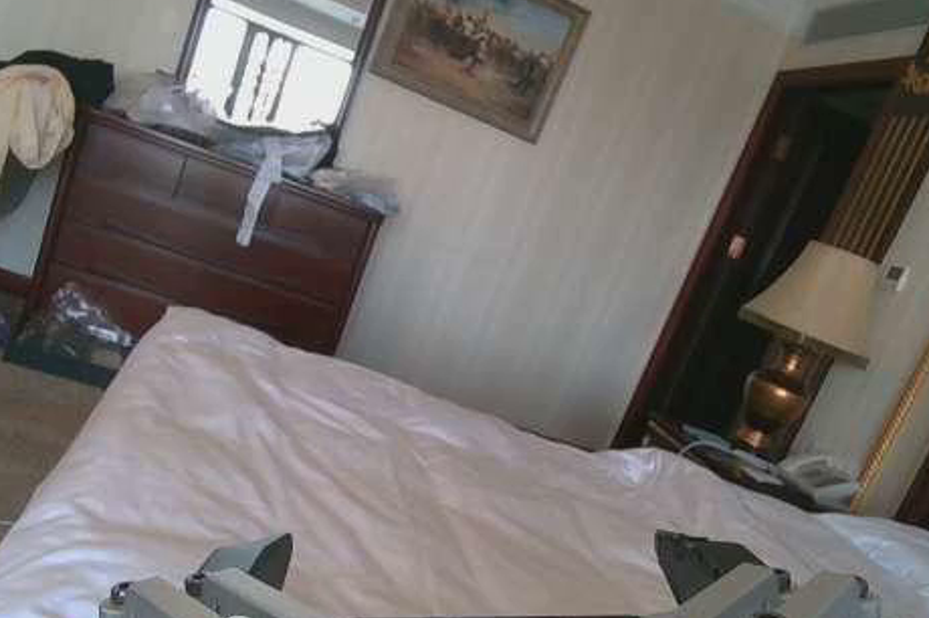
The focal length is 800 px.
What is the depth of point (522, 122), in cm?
360.1
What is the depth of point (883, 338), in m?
2.652
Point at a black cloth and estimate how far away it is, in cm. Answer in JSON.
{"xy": [91, 77], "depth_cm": 284.4}
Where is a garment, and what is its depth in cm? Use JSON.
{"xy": [15, 112], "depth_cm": 253.6}
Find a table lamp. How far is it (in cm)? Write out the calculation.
Pixel: (814, 305)
Edge pixels: (744, 393), (876, 265)
Span in the image = √((876 − 744)² + (393 − 265)²) = 184 px
Actual span ≈ 57.8 cm
Depth = focal length × actual span ÷ span in the image = 800 × 57.8 ÷ 184 = 251.3 cm
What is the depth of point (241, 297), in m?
3.110
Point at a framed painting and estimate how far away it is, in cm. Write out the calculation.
Pixel: (481, 41)
Edge pixels: (396, 0), (564, 74)
Span in the image = √((564 − 396)² + (74 − 0)²) = 184 px
Actual span ≈ 81.0 cm
Depth = focal length × actual span ÷ span in the image = 800 × 81.0 ÷ 184 = 352.2 cm
